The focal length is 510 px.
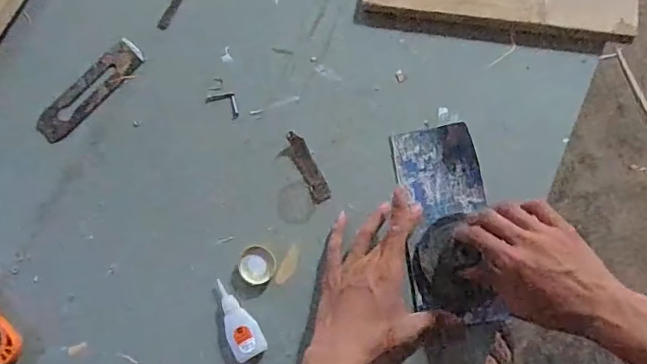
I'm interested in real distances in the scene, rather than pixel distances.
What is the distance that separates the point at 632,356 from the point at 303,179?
334mm

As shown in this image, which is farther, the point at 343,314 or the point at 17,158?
the point at 17,158

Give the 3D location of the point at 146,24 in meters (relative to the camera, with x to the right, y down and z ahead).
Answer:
(-0.217, -0.193, 0.619)

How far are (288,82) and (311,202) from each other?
146mm

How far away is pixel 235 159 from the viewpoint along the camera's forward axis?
57.1 centimetres

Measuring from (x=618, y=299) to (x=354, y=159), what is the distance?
279 mm

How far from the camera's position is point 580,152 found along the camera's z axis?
143.3 cm

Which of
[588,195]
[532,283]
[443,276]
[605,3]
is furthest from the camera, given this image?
[588,195]

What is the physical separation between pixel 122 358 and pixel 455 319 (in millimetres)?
340

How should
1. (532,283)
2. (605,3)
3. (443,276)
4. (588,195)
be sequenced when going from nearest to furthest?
(532,283)
(443,276)
(605,3)
(588,195)

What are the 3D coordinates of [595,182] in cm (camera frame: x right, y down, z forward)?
(74.0, 0.1, 142.4)

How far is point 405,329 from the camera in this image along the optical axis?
47.8cm

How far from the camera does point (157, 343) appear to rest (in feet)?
1.737

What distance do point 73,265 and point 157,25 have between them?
11.73 inches

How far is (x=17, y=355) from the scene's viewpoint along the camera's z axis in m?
0.520

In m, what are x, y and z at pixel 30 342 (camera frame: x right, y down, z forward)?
(-0.304, 0.166, 0.530)

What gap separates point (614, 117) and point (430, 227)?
1.194 m

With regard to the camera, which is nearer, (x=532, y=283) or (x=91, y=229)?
(x=532, y=283)

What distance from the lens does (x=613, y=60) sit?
1.504 metres

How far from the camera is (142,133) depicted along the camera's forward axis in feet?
1.916

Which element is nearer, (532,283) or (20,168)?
(532,283)

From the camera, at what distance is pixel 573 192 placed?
56.07 inches

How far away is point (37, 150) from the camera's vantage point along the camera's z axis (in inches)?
22.67
